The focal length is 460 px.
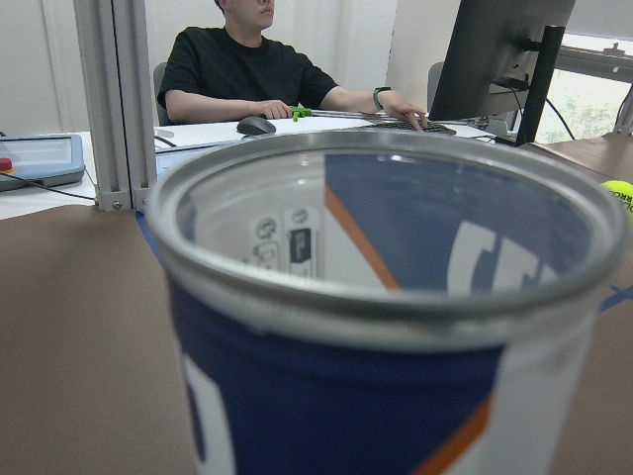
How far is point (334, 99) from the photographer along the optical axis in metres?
1.504

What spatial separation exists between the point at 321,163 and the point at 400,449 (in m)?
0.128

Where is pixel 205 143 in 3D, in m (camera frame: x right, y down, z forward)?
(-0.249, -0.214, 1.027)

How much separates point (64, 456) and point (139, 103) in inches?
13.92

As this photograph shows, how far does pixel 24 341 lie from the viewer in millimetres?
336

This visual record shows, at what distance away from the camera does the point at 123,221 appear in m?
0.509

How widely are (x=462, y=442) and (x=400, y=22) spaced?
2.365 m

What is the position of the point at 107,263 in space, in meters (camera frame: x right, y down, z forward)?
(-0.198, 0.023, 0.435)

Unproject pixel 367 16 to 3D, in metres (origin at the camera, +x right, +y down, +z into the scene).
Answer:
(0.253, -1.108, 2.278)

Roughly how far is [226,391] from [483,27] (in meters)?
0.972

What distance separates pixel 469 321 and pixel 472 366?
0.042 feet

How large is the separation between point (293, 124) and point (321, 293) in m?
1.229

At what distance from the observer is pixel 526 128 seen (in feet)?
3.458

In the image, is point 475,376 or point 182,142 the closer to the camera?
point 475,376

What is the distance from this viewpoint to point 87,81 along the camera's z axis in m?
0.458

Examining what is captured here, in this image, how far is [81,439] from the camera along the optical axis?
27.0cm

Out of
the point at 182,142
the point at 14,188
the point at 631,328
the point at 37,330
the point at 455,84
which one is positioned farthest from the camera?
the point at 182,142

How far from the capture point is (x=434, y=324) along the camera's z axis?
119mm

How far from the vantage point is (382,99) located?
4.600ft

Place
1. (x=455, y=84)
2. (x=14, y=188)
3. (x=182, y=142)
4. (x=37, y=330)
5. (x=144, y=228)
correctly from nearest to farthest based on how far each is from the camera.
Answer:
(x=37, y=330), (x=144, y=228), (x=14, y=188), (x=455, y=84), (x=182, y=142)

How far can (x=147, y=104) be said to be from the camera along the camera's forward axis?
491 mm

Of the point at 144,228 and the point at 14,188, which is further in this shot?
the point at 14,188

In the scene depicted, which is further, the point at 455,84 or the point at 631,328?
the point at 455,84
